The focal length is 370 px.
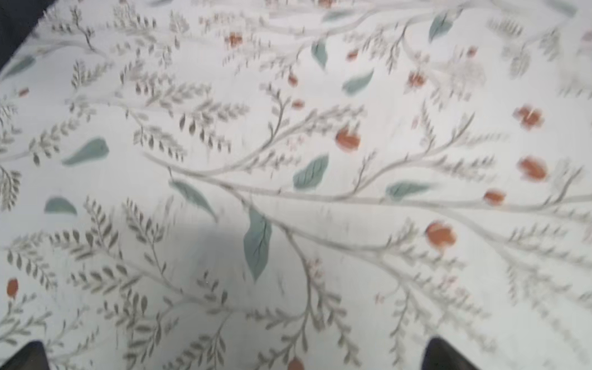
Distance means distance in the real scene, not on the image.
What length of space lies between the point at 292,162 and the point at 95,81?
6.59 inches

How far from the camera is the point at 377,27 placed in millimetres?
311

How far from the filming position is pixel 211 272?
20.1 cm

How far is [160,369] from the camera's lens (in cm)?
17.7

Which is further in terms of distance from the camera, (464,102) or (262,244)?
(464,102)

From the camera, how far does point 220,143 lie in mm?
244

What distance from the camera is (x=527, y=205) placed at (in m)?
0.235

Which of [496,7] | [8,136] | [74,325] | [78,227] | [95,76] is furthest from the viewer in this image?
[496,7]

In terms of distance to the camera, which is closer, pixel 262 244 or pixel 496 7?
pixel 262 244

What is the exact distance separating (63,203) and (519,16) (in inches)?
14.32

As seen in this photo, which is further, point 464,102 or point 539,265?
point 464,102

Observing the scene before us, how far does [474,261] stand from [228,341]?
0.132 m

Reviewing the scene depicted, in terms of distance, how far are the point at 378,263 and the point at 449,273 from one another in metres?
0.034

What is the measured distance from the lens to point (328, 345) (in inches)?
7.45

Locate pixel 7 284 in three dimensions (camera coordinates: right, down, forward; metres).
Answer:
(-0.158, 0.052, 0.188)

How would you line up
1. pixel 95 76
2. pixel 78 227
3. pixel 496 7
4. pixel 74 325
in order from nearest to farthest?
1. pixel 74 325
2. pixel 78 227
3. pixel 95 76
4. pixel 496 7

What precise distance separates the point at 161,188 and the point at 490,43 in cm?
26.3

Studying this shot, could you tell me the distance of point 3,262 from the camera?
19.4 cm

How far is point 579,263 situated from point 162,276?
213 mm

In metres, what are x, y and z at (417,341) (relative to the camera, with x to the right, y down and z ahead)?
(0.054, 0.067, 0.194)

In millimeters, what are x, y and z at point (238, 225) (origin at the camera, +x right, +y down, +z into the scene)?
(-35, 21, 216)

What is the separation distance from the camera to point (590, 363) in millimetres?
196

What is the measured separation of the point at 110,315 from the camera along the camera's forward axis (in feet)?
0.611
